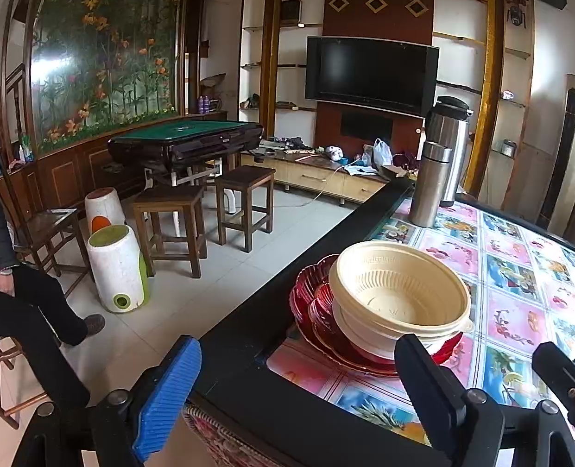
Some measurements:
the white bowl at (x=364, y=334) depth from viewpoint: 22.6 cm
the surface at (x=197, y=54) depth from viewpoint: 287.3 cm
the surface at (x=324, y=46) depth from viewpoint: 227.0 cm
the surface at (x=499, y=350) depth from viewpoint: 27.6 cm
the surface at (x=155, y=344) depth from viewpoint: 111.7 cm
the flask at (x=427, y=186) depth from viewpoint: 54.6 cm
